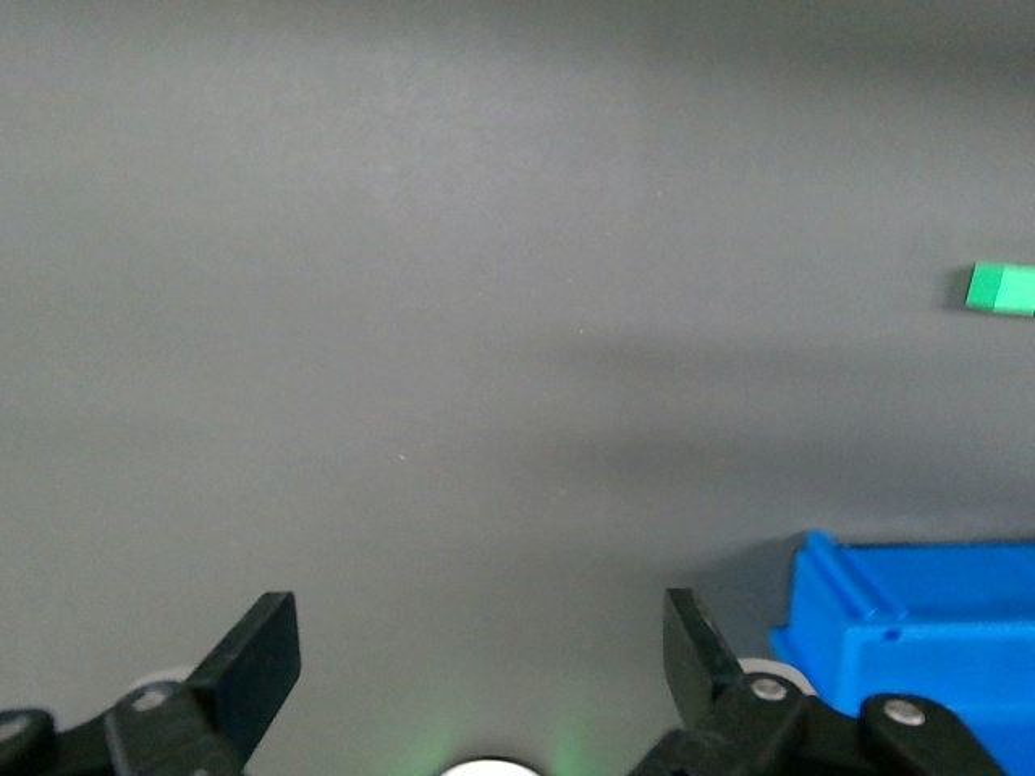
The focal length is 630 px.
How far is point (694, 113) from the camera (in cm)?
51.3
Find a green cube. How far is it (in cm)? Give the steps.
Location: (1001, 290)
Opposite edges: (999, 264), (999, 314)
Size in pixels = 314 - 264 = 50 px
True size ≈ 4.2 cm
Distance from the camera = focal length * true size / size in pixels = 630 * 4.2 / 50 = 52.9 cm
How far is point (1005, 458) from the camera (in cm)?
59.3
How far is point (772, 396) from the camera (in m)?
0.583
